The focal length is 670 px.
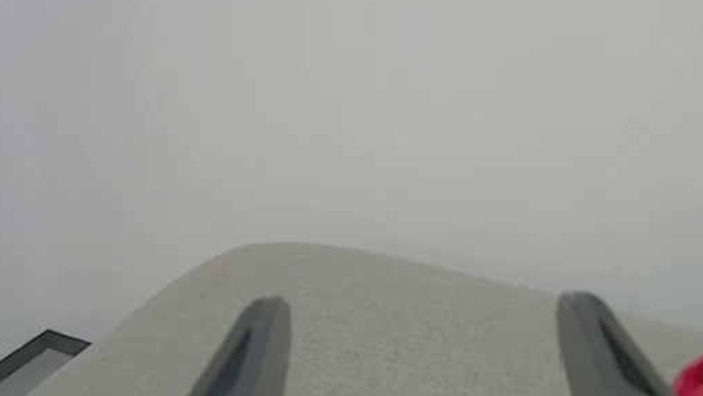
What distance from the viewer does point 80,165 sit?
80.4 centimetres

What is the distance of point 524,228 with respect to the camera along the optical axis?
0.63m

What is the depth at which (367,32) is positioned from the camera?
2.054 feet

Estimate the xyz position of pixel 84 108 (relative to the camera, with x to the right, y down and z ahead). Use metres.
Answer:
(-0.293, -0.097, 0.778)

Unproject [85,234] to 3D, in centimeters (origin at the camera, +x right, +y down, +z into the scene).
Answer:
(-31.4, 4.5, 83.3)

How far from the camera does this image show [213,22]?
68.7cm

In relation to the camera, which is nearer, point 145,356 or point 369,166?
point 145,356

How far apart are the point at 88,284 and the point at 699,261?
2.285ft

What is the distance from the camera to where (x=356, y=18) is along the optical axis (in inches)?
24.62

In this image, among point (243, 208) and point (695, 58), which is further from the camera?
point (243, 208)

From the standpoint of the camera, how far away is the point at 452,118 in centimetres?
62.5

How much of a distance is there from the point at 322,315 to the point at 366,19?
0.30 metres

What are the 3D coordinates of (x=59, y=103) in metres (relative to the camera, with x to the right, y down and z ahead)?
(-0.325, -0.105, 0.790)

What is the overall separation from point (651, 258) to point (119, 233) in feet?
1.93

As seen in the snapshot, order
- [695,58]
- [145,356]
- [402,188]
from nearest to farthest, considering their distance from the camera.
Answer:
[145,356], [695,58], [402,188]

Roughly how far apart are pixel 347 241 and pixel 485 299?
260 millimetres

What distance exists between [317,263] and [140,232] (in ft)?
1.19

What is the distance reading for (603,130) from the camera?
57.9 cm

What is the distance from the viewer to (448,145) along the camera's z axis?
634 mm

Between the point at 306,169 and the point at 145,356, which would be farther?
the point at 306,169

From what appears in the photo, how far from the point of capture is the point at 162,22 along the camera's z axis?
709mm

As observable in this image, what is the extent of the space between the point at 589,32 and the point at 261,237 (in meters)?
0.40

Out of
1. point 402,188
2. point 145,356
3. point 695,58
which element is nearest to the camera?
point 145,356
